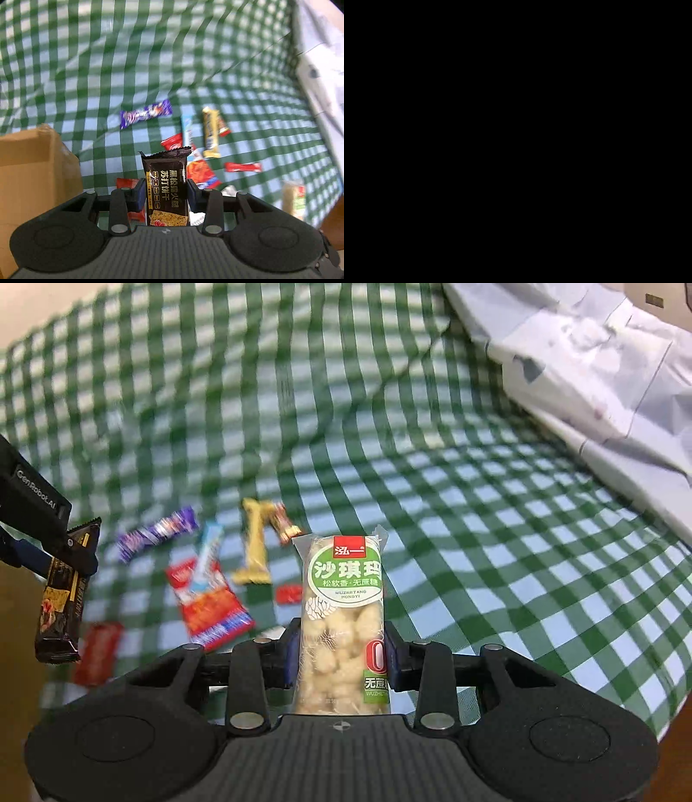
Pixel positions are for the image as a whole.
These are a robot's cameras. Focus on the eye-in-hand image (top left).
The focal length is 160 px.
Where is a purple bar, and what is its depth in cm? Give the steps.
Location: (146, 114)
Edge pixels: (121, 120), (171, 105)
Apparent size = √((171 - 121)² + (120 - 105)²) = 52 px
True size ≈ 11.7 cm
Depth = focal length × true size / apparent size = 160 × 11.7 / 52 = 36.0 cm
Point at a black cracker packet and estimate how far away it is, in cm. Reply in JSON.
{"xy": [167, 182], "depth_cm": 14.3}
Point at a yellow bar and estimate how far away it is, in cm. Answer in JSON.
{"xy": [210, 133], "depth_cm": 33.3}
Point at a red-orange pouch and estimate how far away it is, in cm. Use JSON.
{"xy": [200, 171], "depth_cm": 30.8}
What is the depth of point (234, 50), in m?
0.388
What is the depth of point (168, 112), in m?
0.356
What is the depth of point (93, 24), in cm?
27.3
